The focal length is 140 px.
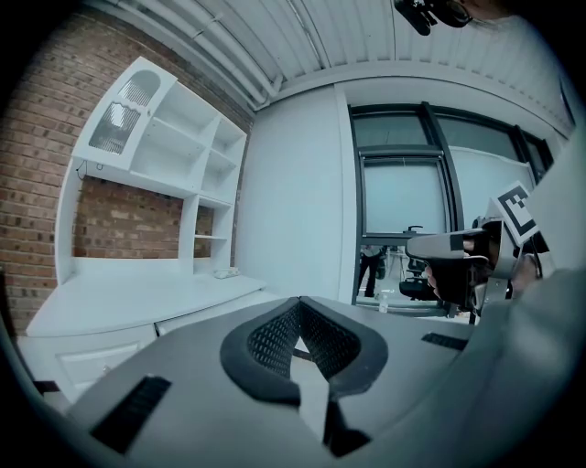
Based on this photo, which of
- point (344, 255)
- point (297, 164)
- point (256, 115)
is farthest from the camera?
point (256, 115)

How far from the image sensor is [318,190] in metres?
1.045

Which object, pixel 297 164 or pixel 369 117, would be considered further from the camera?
pixel 369 117

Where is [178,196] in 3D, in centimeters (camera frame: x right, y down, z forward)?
(-77.3, -24.2, 74.7)

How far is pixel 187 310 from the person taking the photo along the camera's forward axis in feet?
1.198

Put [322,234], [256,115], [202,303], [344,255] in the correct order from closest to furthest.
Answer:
[202,303], [344,255], [322,234], [256,115]

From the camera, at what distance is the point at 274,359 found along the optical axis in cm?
6.9

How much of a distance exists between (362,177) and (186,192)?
1396 mm

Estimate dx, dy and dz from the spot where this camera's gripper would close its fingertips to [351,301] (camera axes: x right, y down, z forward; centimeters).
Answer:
(38.5, 42.6, 75.4)

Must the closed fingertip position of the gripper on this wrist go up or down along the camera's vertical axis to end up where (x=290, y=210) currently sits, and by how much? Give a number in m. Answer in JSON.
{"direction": "up", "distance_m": 0.233}

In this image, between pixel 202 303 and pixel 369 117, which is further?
pixel 369 117

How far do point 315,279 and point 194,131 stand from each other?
1478mm

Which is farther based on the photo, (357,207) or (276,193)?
(276,193)

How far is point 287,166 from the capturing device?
118.6 centimetres

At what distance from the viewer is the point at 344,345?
6.0cm

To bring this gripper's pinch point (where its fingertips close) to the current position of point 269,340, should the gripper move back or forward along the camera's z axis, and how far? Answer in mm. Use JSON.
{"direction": "back", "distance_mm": 41}

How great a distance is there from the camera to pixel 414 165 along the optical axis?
1023 mm

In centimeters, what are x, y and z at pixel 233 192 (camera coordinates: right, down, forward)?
(-46.3, -30.3, 97.4)

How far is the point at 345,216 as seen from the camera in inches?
36.71

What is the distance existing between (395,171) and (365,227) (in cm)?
65.6

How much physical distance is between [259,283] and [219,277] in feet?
0.814

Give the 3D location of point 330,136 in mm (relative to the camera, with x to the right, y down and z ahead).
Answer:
(307, -828, 1036)

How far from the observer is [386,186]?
1142 mm

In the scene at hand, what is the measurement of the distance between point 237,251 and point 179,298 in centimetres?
93.6

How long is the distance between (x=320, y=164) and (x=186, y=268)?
121.7 centimetres

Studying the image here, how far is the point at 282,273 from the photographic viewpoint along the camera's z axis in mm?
1113

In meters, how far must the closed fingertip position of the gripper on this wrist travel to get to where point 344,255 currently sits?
0.878
